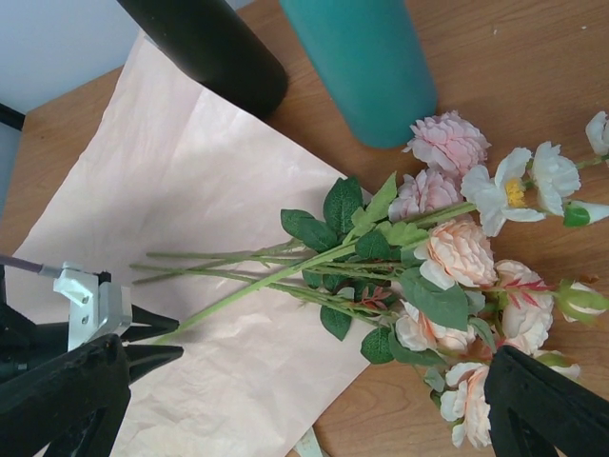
the surface at (351, 32) depth value:
26.2cm
range to the surface at (325, 72):
30.9cm
extra camera distance the surface at (174, 188) compared to the surface at (341, 274):
11.1cm
Distance (the surface at (325, 72), the surface at (351, 32)):
5.1cm
the surface at (406, 268) observed depth:
30.8cm
sensor-to-surface at (214, 218) distance:
47.5cm
dist the surface at (406, 268) to the surface at (341, 274):
8.7cm
